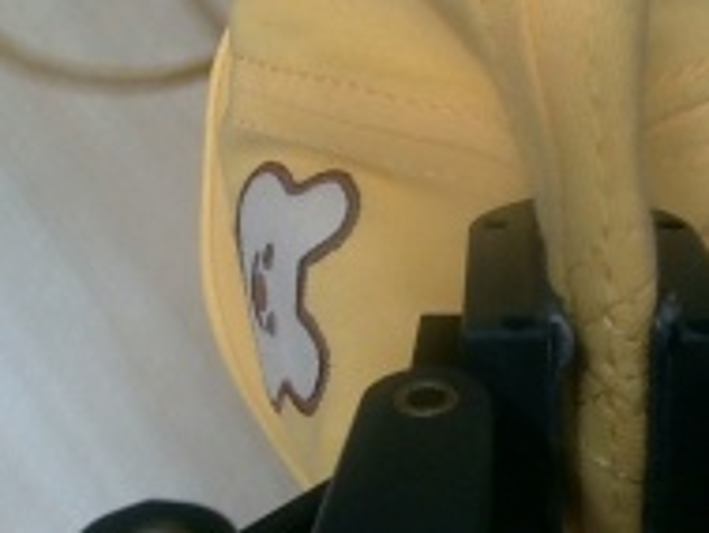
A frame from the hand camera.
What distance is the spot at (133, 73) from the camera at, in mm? 326 mm
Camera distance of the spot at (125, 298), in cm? 30.4 cm
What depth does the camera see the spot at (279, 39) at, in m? 0.142 m
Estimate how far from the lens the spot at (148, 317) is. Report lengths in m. 0.303 m
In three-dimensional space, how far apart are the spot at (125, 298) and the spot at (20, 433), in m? 0.054 m
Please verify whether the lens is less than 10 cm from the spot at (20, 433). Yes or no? no
